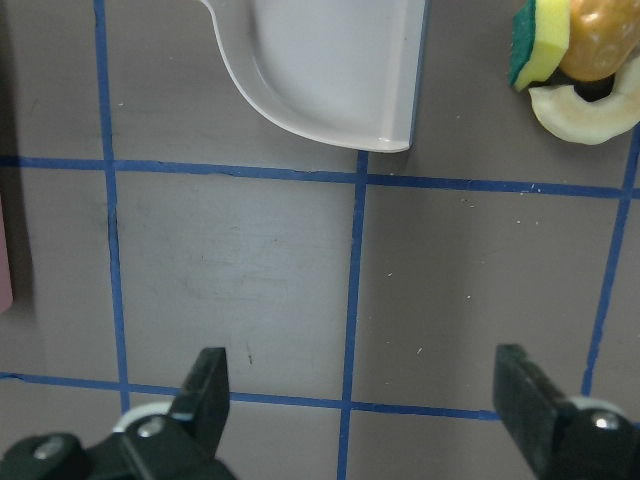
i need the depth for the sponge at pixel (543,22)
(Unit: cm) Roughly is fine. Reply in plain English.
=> It's about 35 cm away.
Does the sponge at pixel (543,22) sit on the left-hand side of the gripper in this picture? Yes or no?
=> no
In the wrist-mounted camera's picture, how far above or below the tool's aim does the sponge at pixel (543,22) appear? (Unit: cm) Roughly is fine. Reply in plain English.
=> 16 cm up relative to the gripper axis.
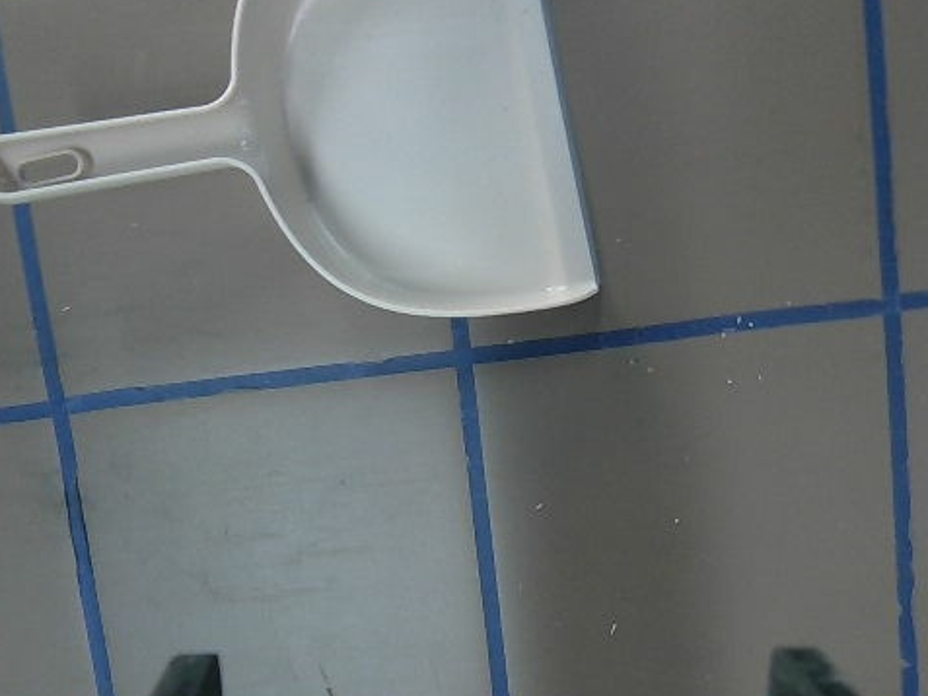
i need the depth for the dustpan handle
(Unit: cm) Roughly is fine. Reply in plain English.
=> It's about 44 cm away.
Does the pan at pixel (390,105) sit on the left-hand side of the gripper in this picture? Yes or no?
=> yes
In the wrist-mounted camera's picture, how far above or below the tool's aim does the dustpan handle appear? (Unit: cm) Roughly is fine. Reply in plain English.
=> 12 cm up relative to the gripper axis.
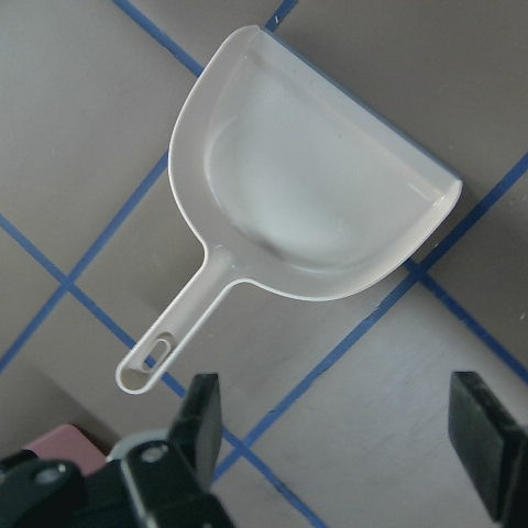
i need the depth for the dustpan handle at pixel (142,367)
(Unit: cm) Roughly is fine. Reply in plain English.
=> It's about 42 cm away.
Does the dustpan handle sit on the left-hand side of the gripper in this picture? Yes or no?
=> yes
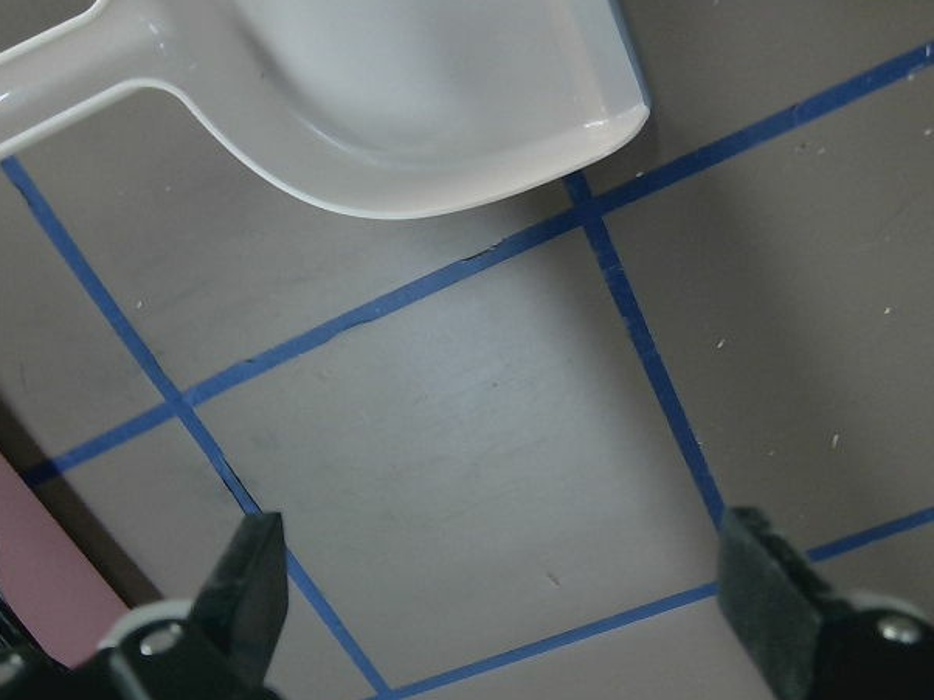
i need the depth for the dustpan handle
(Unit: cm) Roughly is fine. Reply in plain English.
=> It's about 26 cm away.
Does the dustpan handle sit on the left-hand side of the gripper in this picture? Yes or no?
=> yes
